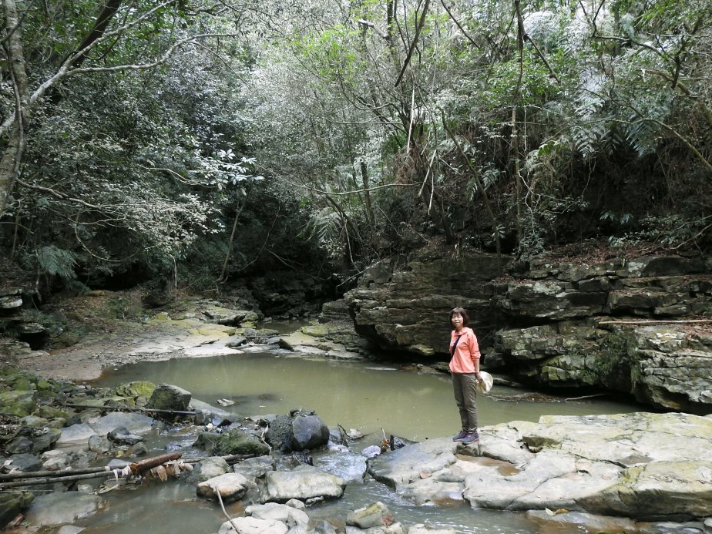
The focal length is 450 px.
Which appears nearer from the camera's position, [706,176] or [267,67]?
[706,176]

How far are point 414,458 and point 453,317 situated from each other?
1.71m

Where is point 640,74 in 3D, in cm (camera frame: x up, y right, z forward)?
(352, 521, 799)

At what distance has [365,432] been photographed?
6918 mm

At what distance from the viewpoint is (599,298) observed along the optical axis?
8873mm

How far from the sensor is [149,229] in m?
7.97

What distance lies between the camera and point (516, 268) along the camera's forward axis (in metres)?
10.5

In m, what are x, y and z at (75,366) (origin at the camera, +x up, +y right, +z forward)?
(-2.41, -6.81, 11.15)

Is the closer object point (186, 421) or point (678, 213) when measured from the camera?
point (186, 421)

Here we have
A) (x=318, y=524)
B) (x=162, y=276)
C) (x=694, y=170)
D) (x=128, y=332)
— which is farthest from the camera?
(x=162, y=276)

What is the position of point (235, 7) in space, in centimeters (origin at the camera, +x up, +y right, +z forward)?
(466, -216, 801)

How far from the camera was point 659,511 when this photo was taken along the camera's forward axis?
141 inches

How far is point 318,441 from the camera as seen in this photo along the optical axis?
6.12 metres

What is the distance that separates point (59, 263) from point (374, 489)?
14.0 meters

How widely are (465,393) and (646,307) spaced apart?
197 inches

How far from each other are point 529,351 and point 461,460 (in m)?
4.56

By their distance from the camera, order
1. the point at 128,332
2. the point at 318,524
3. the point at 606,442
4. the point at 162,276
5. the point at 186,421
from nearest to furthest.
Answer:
the point at 318,524 → the point at 606,442 → the point at 186,421 → the point at 128,332 → the point at 162,276

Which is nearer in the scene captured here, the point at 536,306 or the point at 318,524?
the point at 318,524

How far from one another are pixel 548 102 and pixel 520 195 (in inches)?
83.1

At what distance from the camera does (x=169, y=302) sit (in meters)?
19.2

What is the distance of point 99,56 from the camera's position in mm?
7747

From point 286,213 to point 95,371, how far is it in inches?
552

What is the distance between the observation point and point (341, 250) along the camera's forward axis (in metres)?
17.3
